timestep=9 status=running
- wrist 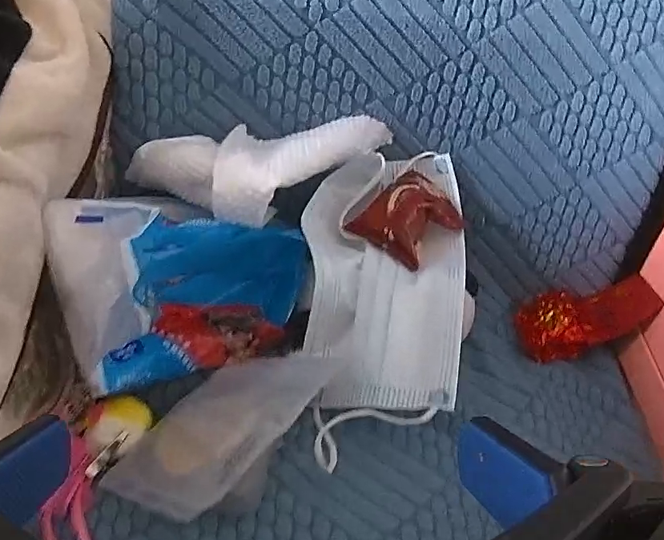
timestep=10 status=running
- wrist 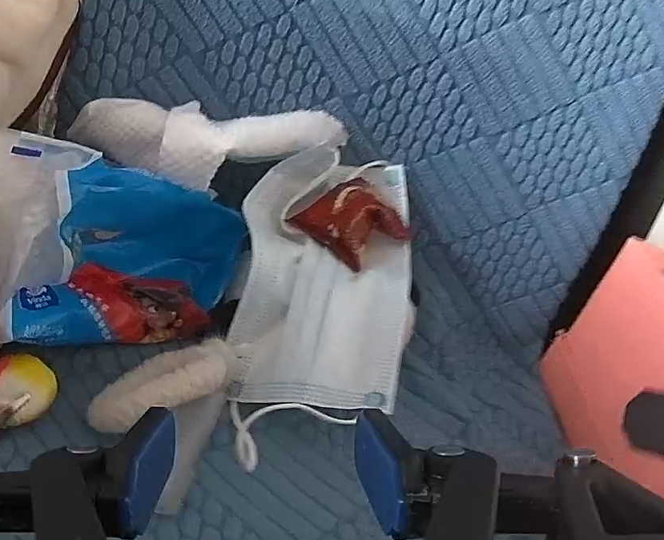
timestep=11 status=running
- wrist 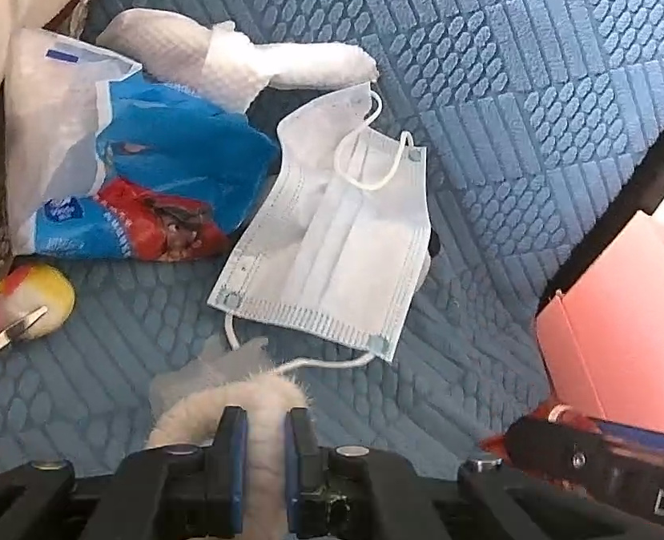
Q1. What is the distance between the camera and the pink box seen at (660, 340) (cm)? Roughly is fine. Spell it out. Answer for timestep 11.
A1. Thirty-two centimetres

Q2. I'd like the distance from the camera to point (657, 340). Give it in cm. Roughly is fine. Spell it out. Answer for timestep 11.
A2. Thirty-two centimetres

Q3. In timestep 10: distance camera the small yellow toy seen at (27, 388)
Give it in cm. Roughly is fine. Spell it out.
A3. Twenty-three centimetres

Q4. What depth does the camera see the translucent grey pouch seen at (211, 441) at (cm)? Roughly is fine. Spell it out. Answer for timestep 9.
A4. Twenty-seven centimetres

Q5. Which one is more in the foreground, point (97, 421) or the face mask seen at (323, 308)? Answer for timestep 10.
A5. Point (97, 421)

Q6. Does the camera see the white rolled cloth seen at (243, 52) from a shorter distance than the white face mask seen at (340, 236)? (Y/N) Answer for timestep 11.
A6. Y

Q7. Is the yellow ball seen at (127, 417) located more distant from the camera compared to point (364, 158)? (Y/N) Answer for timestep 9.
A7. N

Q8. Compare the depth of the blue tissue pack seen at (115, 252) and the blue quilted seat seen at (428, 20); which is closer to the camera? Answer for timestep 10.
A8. The blue tissue pack

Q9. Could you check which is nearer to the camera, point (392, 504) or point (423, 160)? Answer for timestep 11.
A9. Point (392, 504)

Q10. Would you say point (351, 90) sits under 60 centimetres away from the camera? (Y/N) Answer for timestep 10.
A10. Y

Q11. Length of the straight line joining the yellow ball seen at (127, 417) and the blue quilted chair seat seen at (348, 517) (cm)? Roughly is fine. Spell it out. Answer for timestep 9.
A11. Twelve centimetres

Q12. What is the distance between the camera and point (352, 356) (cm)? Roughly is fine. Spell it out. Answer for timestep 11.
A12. Thirty-two centimetres

